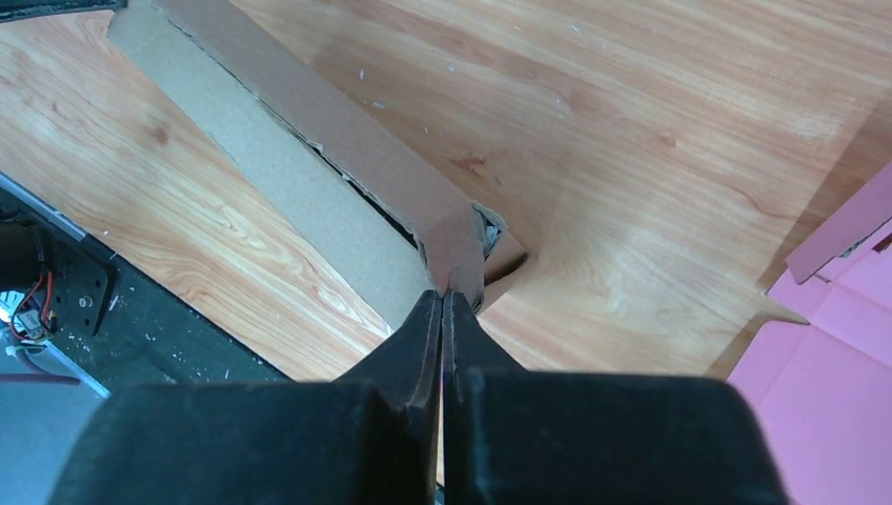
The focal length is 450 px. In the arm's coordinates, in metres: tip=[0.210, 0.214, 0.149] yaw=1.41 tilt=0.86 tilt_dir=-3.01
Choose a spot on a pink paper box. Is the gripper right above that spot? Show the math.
Pink paper box: at (809, 378)
Going straight down, the gripper lands at: (502, 267)
Offset right in the image ≈ 0.156 m
Offset up in the image ≈ -0.053 m
Image right, in the arm's axes = (cos(yaw), sin(yaw)) = (cos(1.41), sin(1.41)) = (0.160, 0.987)
Image up, in the arm's axes = (-sin(yaw), cos(yaw)) = (-0.987, 0.160)
Move = offset right × image right + offset up × image up = 0.156 × (0.160, 0.987) + (-0.053) × (-0.987, 0.160) = (0.077, 0.145) m
Goal = tip + move = (0.210, 0.214) + (0.077, 0.145) = (0.287, 0.359) m
Length of the move = √(0.077² + 0.145²) = 0.164 m
Lined up (within 0.02 m)? 0.164 ≥ 0.02, so no
